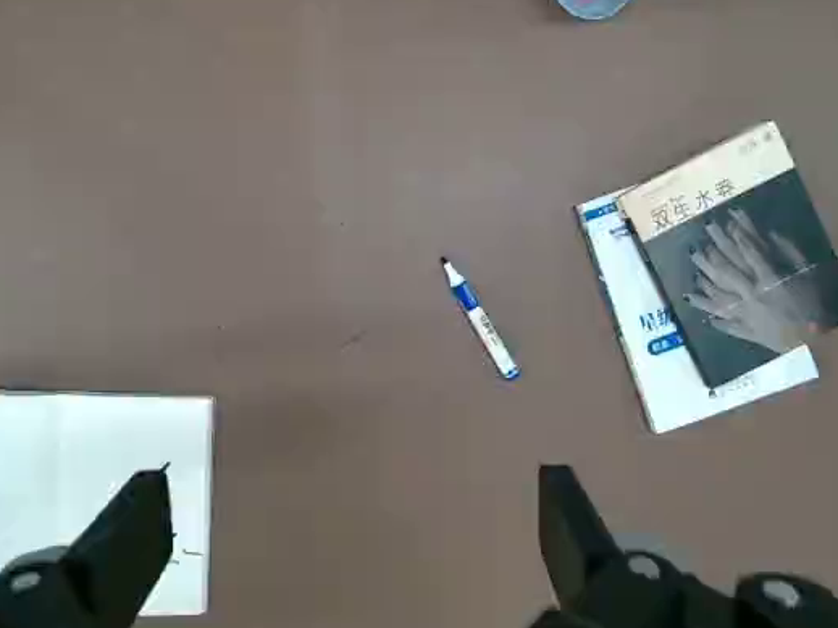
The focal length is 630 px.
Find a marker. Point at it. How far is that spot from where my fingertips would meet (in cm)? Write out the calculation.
Where the fingertips would meet: pixel (360, 470), depth ≈ 15.6 cm
Marker: pixel (483, 328), depth ≈ 60.8 cm
Ahead = object depth − fingertip depth = 60.8 − 15.6 = 45.2 cm
Right of the fingertips ≈ 9.5 cm
Down from the fingertips ≈ 2.0 cm
Distance = √(ahead² + right² + down²) = √(45.2² + 9.5² + 2.0²) = 46.2 cm
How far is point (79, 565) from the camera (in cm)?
10.5
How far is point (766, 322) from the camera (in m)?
0.601
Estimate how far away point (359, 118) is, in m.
0.617
